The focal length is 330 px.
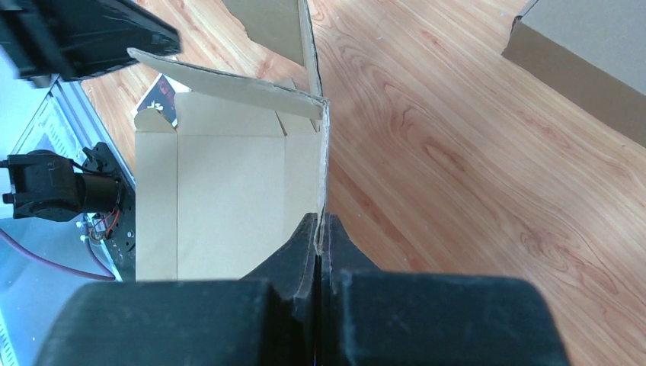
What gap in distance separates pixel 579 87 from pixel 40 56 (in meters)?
0.411

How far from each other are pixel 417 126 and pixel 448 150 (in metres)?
0.042

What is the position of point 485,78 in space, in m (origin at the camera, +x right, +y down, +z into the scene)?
(0.168, -0.104, 0.329)

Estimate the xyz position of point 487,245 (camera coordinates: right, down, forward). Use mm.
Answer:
(165, 63, 318)

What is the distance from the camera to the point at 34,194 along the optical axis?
1.360ft

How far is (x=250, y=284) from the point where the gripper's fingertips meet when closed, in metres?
0.115

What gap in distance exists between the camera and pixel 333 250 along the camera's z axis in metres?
0.097

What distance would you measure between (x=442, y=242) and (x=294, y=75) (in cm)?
26.8

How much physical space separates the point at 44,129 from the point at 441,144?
76.1cm

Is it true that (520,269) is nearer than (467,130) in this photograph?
Yes

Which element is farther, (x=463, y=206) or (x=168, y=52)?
(x=463, y=206)

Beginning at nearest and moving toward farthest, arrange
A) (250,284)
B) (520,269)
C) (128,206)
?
(250,284) < (520,269) < (128,206)

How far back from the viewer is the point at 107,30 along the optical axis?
0.762ft

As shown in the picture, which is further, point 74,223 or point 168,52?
point 74,223

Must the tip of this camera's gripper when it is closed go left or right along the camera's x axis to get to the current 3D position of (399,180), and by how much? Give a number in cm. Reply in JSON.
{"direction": "right", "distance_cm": 9.3}

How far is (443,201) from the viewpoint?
33.8 cm

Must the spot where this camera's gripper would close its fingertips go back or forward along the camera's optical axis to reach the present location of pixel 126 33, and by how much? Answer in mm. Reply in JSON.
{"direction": "forward", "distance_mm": 90}

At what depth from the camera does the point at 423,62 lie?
0.356 metres

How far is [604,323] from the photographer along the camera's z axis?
10.92 inches

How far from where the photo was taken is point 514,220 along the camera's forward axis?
0.310m

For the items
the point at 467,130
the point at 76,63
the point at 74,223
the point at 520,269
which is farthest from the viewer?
the point at 74,223

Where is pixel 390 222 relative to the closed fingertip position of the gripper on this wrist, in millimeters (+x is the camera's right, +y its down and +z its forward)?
(84, 27, 210)

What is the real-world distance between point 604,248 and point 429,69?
233 mm

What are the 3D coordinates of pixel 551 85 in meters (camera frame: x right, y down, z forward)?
(0.217, -0.089, 0.303)

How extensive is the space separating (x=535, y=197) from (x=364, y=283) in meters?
0.335

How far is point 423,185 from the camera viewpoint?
348 millimetres

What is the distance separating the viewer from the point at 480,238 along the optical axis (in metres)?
0.321
